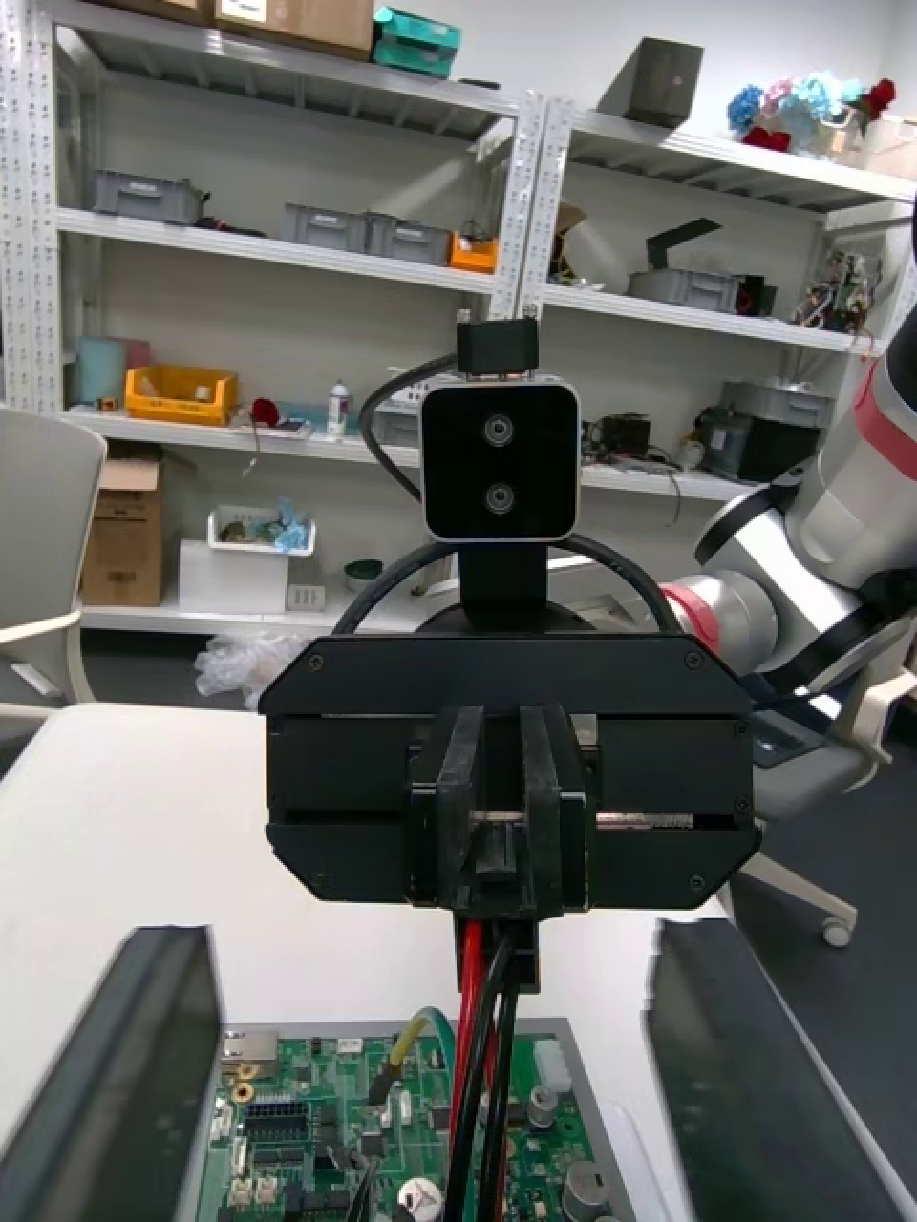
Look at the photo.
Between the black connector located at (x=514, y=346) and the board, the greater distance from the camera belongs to the board.
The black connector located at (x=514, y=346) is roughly 0.014 meters across.
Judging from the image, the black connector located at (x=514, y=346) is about 0.022 meters long.
